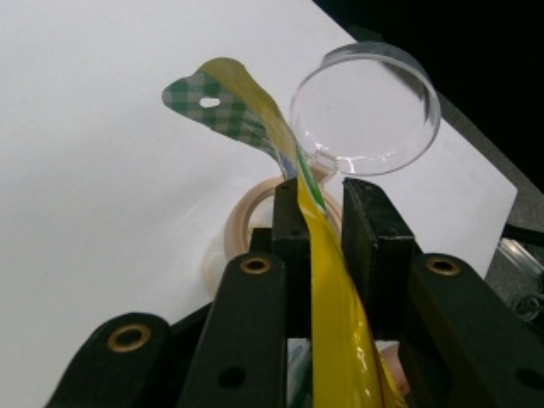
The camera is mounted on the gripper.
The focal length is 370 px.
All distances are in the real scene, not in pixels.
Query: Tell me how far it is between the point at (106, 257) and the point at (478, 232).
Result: Close to 37.0 cm.
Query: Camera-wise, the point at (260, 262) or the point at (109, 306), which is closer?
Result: The point at (260, 262) is nearer the lens.
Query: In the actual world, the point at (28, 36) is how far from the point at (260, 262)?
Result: They're about 33.3 cm apart.
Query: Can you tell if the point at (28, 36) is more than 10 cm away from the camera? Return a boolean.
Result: true
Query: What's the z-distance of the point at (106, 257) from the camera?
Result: The depth is 26.6 cm.
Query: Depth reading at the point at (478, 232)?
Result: Approximately 39.7 cm.
